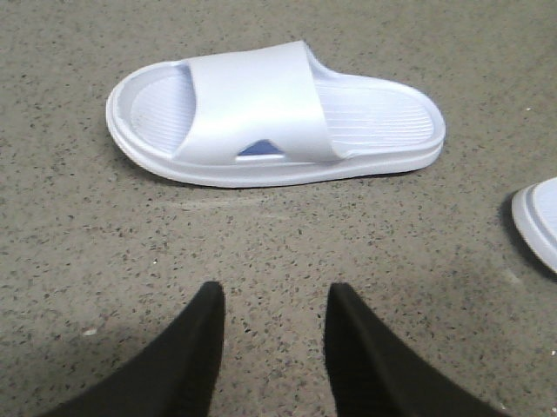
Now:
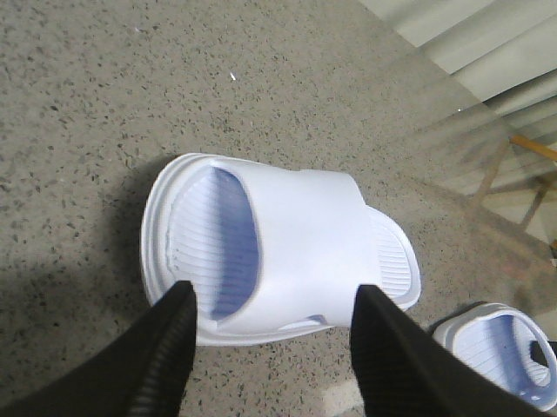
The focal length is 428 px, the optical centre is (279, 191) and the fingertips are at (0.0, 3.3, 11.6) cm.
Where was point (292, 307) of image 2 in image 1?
[233, 134]
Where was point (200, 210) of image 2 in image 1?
[169, 97]
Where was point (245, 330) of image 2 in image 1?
[201, 158]
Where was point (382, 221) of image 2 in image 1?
[389, 88]
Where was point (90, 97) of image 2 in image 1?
[95, 54]
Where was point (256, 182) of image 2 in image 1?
[198, 63]
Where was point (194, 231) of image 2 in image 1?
[162, 110]
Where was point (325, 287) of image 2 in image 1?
[263, 117]
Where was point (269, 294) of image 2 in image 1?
[205, 125]
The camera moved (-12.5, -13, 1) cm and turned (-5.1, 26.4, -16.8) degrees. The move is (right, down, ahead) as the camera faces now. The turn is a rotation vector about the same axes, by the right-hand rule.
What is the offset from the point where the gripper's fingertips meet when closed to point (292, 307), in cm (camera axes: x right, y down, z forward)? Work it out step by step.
Same point in image 1: (233, 134)
Lens distortion: small
Without the rotation = (233, 134) rotated by (5.1, -26.4, 16.8) degrees = (36, 36)
Disparity in y = 36 - 307 = -271 px
Pixels from centre = 36 - 191 = -155 px
Depth = (focal length * move down - pixels from centre * move ahead) / disparity = (428 * (-13) - (-155) * 1) / (-271) = (-5564 - (-155)) / (-271) = -5409 / (-271) = 20.0 cm
Right of the camera = (x - centre x) * depth / focal length = (292 - 279) * 20.0 / 428 = 0.6 cm
Down from the camera = (y - centre y) * depth / focal length = (307 - 191) * 20.0 / 428 = 5.4 cm
From the fingertips = (right, down, depth) - fingertips = (0.6, 5.4, 20.0) - (0.0, 3.3, 11.6) = (0.6, 2.1, 8.4) cm
If I closed now, would that point be between the fingertips? no
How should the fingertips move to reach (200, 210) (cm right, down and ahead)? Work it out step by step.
Same point in image 1: (169, 97)
Lens distortion: small
Without the rotation = (169, 97) rotated by (5.1, -26.4, 16.8) degrees = (-42, -45)
Disparity in y = -45 - 210 = -255 px
Pixels from centre = -45 - 191 = -236 px
Depth = (focal length * move down - pixels from centre * move ahead) / disparity = (428 * (-13) - (-236) * 1) / (-255) = (-5564 - (-236)) / (-255) = -5328 / (-255) = 20.9 cm
Right of the camera = (x - centre x) * depth / focal length = (200 - 279) * 20.9 / 428 = -3.9 cm
Down from the camera = (y - centre y) * depth / focal length = (210 - 191) * 20.9 / 428 = 0.9 cm
From the fingertips = (right, down, depth) - fingertips = (-3.9, 0.9, 20.9) - (0.0, 3.3, 11.6) = (-3.9, -2.4, 9.3) cm
If I closed now, would that point be between the fingertips? no
